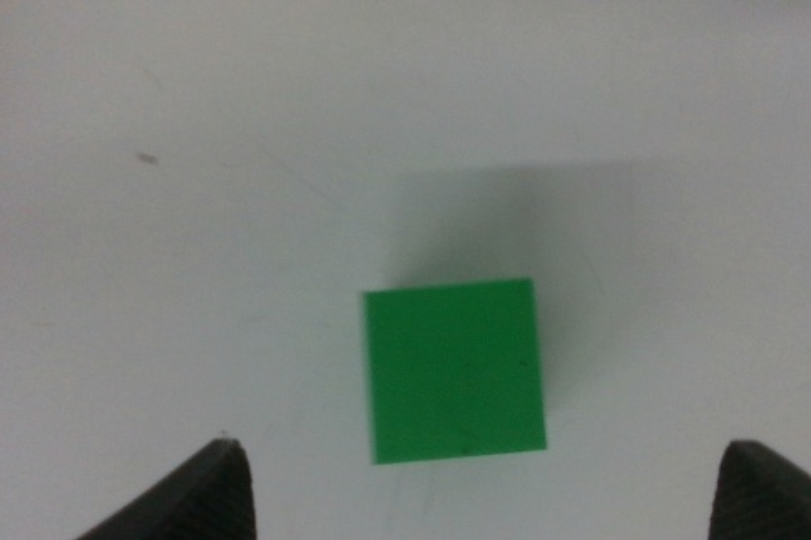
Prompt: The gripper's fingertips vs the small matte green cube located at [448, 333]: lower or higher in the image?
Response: Lower

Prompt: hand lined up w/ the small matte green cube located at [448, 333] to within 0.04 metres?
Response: Yes

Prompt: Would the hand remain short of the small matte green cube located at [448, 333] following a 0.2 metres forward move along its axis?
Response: No

